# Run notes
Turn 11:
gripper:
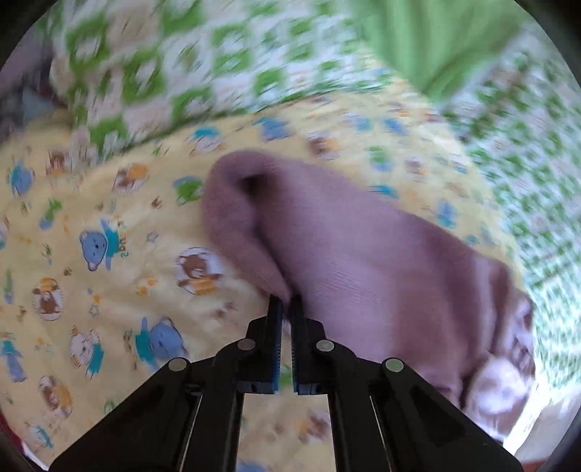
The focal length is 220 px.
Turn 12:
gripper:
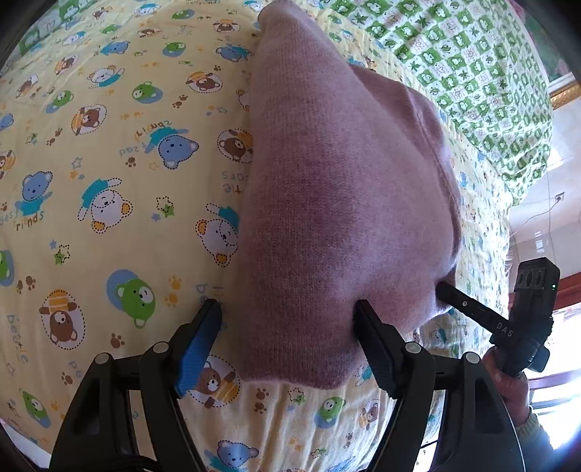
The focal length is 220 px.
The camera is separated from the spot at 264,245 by 92 mm.
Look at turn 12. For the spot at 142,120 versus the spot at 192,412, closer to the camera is the spot at 192,412.
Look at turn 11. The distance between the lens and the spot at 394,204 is 200 mm.
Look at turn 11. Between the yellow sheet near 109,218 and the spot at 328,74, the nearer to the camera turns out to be the yellow sheet near 109,218.
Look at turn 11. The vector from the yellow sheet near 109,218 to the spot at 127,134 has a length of 76 mm.
